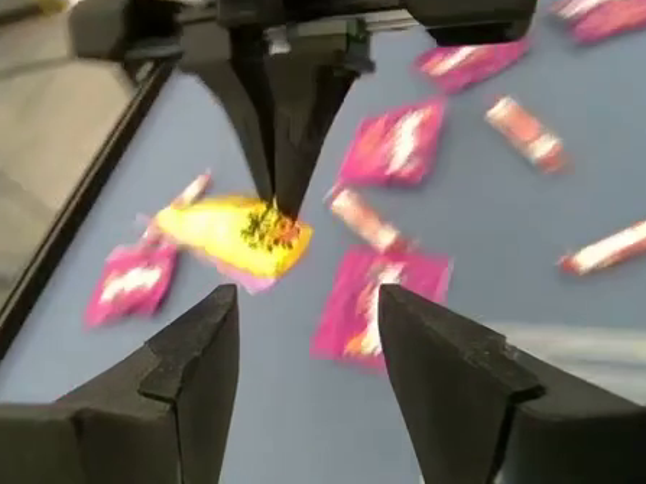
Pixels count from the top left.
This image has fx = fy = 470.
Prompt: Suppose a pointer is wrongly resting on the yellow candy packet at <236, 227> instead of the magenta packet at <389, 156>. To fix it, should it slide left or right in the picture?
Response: Right

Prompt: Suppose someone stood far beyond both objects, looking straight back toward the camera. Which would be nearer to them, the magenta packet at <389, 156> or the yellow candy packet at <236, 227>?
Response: The magenta packet

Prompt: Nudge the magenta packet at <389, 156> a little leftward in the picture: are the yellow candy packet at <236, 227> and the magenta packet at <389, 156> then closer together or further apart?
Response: Closer together

